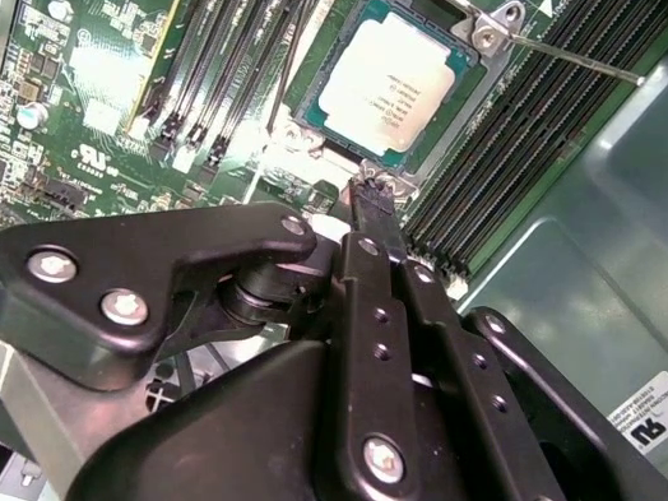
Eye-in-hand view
The range from the camera to the cpu at <388, 79> is 7.6 inches.
From where the picture was taken, the spot at <209, 425> is about 2.5 inches away.
In this image, the depth of the spot at <157, 316> is roughly 2.8 inches.
